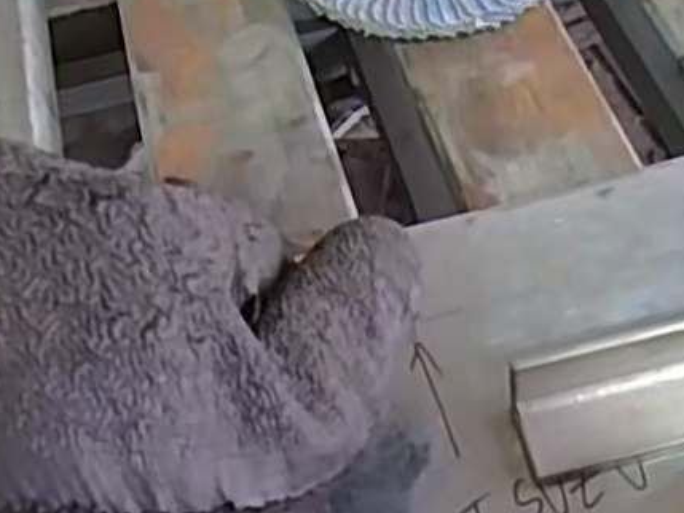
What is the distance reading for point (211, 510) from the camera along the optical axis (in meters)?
0.168

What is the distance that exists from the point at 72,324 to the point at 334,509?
9.0 cm

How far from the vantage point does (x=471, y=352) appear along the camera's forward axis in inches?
10.15

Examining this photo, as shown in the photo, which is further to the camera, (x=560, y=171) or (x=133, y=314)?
(x=560, y=171)

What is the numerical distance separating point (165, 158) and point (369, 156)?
5.5 cm

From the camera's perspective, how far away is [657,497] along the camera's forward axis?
0.757ft

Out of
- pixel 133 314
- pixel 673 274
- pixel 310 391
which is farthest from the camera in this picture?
pixel 673 274

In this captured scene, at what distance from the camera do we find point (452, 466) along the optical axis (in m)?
0.240

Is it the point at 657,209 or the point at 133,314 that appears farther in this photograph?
the point at 657,209

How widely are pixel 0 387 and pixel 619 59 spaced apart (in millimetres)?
213

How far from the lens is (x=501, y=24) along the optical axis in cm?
32.0

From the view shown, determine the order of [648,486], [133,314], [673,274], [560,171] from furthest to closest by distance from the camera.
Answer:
[560,171] > [673,274] > [648,486] > [133,314]

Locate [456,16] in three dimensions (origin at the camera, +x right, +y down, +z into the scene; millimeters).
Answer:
(33, -68, 316)

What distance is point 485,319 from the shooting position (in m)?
0.263

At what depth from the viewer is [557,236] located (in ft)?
0.898

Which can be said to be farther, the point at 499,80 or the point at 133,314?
the point at 499,80

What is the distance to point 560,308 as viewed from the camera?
262 millimetres

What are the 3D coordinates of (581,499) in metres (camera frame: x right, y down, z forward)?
(0.050, 0.051, 0.232)

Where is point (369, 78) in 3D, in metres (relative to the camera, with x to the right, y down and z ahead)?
(0.008, -0.051, 0.319)

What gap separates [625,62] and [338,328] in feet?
0.501

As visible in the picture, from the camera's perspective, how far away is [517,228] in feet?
0.911

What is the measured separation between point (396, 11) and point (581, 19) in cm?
5.5

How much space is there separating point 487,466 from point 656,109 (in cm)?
11.9
